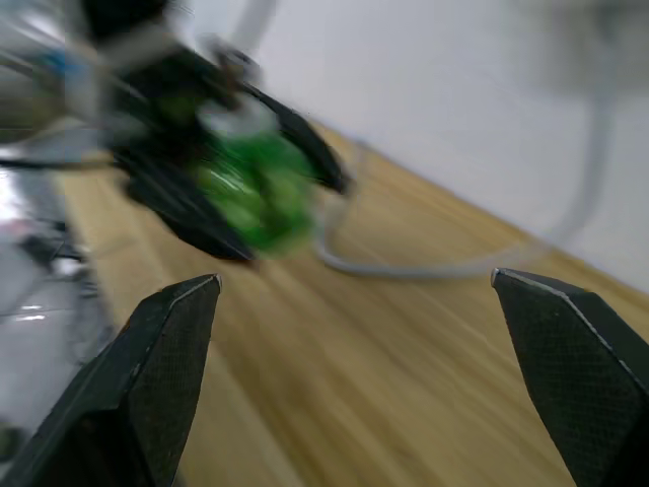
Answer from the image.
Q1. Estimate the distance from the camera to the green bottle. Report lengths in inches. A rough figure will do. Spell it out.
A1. Six inches.

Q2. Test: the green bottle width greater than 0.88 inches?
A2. Yes.

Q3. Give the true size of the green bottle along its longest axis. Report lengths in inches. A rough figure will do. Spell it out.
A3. Three inches.

